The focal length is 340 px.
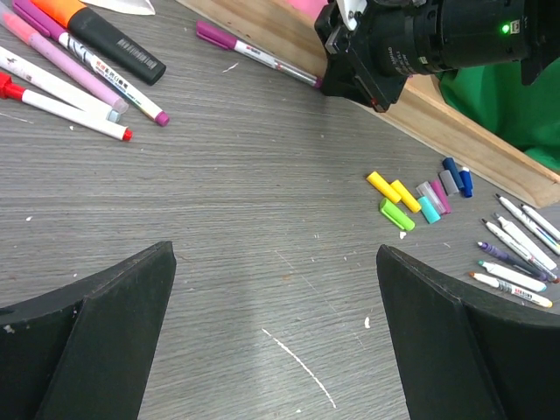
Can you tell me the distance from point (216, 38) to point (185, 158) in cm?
14.1

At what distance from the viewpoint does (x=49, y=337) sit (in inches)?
2.65

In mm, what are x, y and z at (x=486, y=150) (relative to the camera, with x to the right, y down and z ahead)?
(257, -75, 422)

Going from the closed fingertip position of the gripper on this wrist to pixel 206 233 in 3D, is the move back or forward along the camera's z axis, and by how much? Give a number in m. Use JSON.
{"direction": "forward", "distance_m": 0.109}

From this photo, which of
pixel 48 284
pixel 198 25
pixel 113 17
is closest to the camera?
pixel 48 284

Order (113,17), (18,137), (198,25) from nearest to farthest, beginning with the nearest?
(18,137) → (113,17) → (198,25)

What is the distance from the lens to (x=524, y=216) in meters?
0.459

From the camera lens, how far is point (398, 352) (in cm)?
12.2

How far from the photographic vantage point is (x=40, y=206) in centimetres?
21.6

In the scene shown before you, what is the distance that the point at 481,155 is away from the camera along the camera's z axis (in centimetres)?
42.9

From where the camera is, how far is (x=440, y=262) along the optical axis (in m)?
0.361

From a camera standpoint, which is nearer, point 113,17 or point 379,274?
point 379,274

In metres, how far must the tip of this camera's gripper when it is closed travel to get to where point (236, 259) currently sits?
0.118

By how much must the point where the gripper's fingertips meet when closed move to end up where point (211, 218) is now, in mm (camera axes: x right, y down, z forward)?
(-51, -12, 116)

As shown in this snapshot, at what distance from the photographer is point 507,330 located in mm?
65

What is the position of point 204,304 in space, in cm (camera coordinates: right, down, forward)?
(-5.3, 6.4, 23.8)

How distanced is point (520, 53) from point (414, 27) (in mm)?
68

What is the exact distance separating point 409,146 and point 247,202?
0.780 ft

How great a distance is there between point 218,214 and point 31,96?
0.151 metres

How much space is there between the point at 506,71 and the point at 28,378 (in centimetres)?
54.2

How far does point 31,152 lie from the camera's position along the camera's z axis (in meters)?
0.226

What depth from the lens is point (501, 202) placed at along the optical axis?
0.457 meters

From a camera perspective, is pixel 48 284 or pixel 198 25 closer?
pixel 48 284

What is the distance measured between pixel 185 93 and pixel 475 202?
0.370 metres

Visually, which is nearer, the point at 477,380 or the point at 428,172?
the point at 477,380

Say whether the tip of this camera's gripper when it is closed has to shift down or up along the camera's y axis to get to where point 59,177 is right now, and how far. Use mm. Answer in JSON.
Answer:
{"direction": "up", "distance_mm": 40}

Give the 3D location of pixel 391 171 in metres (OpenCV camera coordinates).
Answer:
(0.125, -0.044, 0.383)
